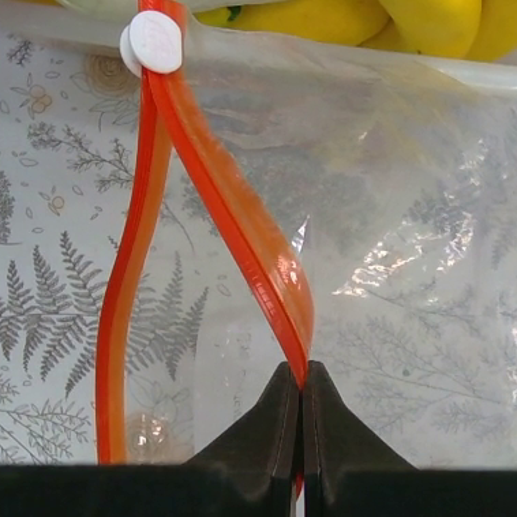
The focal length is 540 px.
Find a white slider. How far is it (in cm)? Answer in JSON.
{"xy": [150, 41], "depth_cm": 13.0}
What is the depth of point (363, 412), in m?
0.328
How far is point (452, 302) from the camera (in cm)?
33.0
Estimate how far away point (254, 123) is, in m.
0.334
